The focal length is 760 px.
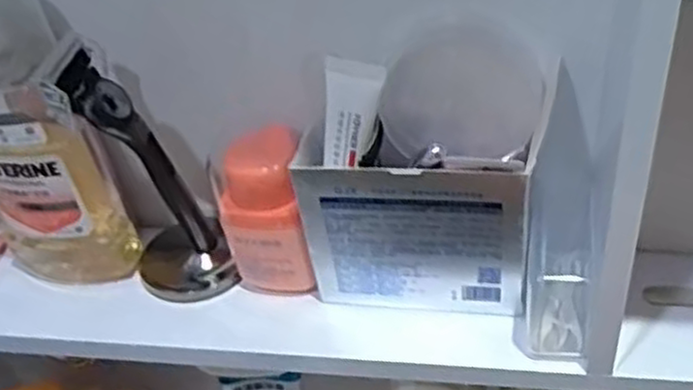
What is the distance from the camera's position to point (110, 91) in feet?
1.36

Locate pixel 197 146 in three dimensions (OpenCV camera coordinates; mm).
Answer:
(-84, -26, 460)

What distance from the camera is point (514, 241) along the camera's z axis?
0.38 meters

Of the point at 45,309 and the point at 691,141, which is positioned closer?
the point at 691,141

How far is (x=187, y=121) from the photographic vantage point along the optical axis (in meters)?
0.46

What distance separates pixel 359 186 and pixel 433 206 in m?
0.04

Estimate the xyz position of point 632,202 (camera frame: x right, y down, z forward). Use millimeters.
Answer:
(121, 3, 307)

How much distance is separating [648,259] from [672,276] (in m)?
0.02

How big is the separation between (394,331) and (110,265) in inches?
7.31

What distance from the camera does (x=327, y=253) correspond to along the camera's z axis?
1.370 ft

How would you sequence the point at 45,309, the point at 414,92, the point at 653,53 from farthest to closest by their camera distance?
the point at 45,309, the point at 414,92, the point at 653,53

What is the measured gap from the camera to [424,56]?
39.8 centimetres

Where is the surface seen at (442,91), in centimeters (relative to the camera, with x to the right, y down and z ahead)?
(5.2, -5.3, 40.2)

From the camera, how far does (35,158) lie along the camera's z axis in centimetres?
42.6

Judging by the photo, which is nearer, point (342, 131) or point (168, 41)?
point (342, 131)

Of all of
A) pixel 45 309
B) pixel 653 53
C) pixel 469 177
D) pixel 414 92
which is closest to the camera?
pixel 653 53

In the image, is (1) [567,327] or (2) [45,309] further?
(2) [45,309]

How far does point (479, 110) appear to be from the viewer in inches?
15.80

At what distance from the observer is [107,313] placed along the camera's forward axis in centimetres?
47.1

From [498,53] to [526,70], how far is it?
0.055 ft

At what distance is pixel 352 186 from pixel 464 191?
0.185ft

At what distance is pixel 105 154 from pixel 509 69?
0.24 meters

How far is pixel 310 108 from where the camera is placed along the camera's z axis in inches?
16.13
